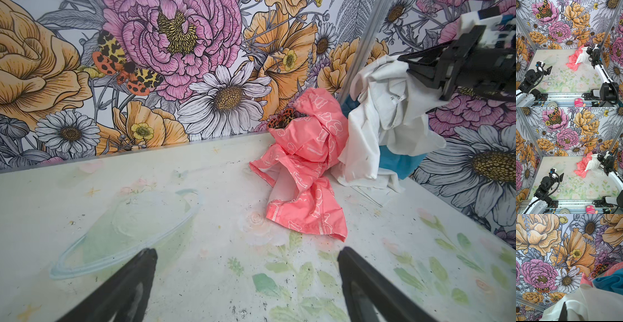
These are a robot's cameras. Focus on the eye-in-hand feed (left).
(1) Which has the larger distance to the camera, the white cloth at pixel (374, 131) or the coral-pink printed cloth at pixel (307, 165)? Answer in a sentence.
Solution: As for the white cloth at pixel (374, 131) and the coral-pink printed cloth at pixel (307, 165), the farther away is the coral-pink printed cloth.
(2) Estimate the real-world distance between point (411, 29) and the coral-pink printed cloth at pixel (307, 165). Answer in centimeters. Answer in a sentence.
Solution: A straight line from point (411, 29) to the coral-pink printed cloth at pixel (307, 165) would be 57.3 centimeters long.
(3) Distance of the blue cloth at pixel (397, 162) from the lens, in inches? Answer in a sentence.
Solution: From the viewpoint of this photo, the blue cloth at pixel (397, 162) is 23.6 inches away.
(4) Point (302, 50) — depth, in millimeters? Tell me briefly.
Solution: The depth of point (302, 50) is 665 millimeters.
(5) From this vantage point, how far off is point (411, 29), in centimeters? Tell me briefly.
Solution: From the lens, point (411, 29) is about 64.6 centimeters away.
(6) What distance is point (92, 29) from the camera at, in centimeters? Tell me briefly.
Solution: Point (92, 29) appears at a camera distance of 38.3 centimeters.
